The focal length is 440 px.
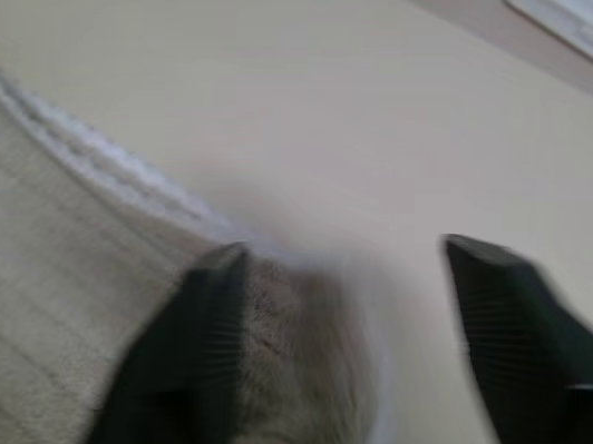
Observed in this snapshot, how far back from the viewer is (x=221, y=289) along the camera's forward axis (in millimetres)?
78

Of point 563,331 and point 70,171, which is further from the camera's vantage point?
point 70,171

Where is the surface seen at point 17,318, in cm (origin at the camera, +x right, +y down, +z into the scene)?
(-7.9, 2.7, 12.4)

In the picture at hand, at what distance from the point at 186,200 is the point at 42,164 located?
53 mm

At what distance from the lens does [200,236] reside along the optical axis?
15.5cm

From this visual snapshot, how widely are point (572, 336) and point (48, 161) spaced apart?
0.168 m

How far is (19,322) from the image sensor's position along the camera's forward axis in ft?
0.405

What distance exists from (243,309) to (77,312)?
6.6 centimetres

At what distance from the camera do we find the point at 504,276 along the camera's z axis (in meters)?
0.075

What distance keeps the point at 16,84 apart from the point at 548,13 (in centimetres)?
45.0

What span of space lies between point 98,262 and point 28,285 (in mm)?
20

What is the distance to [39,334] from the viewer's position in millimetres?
122

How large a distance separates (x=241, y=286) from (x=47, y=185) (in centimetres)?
10.0

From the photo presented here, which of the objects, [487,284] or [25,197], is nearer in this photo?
[487,284]

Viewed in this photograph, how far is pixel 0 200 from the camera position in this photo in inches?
5.77

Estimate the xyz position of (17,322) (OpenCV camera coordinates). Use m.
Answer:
(-0.079, 0.028, 0.123)

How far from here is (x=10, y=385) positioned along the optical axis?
0.369 ft

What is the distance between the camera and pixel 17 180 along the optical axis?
0.501 ft

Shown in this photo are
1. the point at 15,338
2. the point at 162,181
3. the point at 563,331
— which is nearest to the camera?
the point at 563,331

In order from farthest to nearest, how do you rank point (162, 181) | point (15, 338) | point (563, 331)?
point (162, 181), point (15, 338), point (563, 331)

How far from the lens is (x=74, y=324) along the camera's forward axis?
0.415 feet

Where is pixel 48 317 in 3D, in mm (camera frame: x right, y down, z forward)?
(-71, 28, 126)

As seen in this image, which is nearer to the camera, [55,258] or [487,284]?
[487,284]
